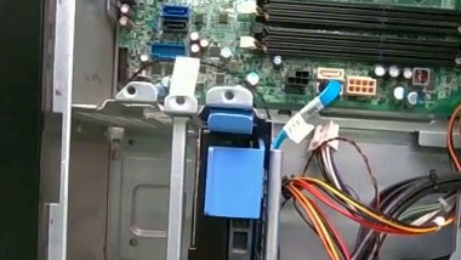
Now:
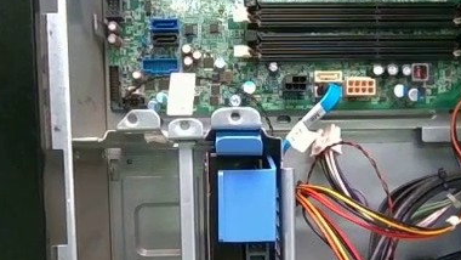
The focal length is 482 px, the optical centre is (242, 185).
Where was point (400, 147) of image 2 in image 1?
[396, 149]
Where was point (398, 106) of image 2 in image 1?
[397, 108]
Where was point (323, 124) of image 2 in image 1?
[322, 121]
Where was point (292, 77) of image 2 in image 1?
[296, 71]
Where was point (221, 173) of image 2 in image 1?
[211, 148]
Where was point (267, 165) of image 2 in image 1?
[257, 146]
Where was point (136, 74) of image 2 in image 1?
[144, 57]
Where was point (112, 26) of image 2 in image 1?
[124, 8]
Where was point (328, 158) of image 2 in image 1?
[324, 153]
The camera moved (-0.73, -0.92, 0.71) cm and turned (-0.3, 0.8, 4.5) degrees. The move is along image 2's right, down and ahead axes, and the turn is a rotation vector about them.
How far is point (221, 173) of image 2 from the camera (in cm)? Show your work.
In image 1: (211, 148)
Lens distortion: small
Without the rotation = (211, 148) rotated by (0.3, -0.8, -4.5) degrees = (201, 148)
Parallax in y = 148 - 173 = -25 px
Pixels from centre = 148 - 185 = -37 px
Depth = (focal length * move down - pixels from centre * move ahead) / parallax = (482 * (-0.92) - (-37) * 0.71) / (-25) = (-443.44 - (-26.27)) / (-25) = -417.17 / (-25) = 16.7 cm
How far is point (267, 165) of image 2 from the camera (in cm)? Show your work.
In image 1: (257, 146)
Lens distortion: small
Without the rotation = (257, 146) rotated by (0.3, -0.8, -4.5) degrees = (247, 143)
Parallax in y = 143 - 165 = -22 px
Pixels from centre = 143 - 185 = -42 px
Depth = (focal length * move down - pixels from centre * move ahead) / parallax = (482 * (-0.92) - (-42) * 0.71) / (-22) = (-443.44 - (-29.82)) / (-22) = -413.62 / (-22) = 18.8 cm
